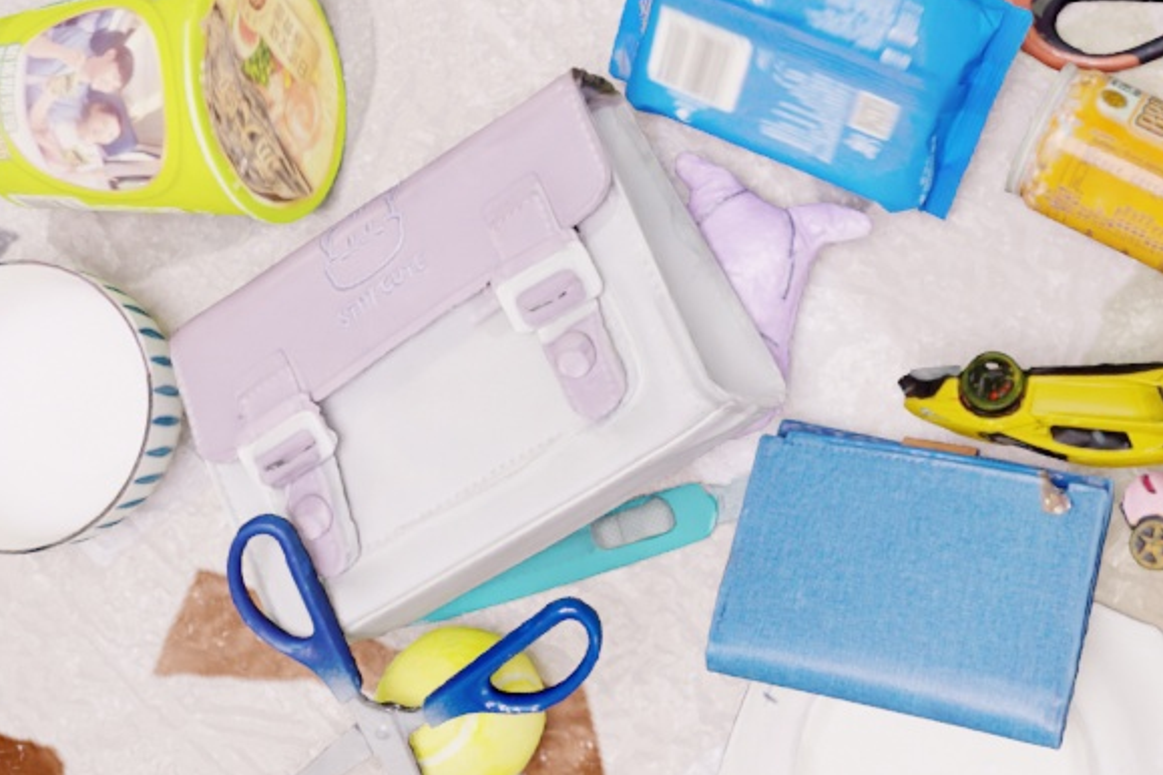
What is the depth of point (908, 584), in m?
0.65
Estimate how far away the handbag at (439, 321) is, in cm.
68.1
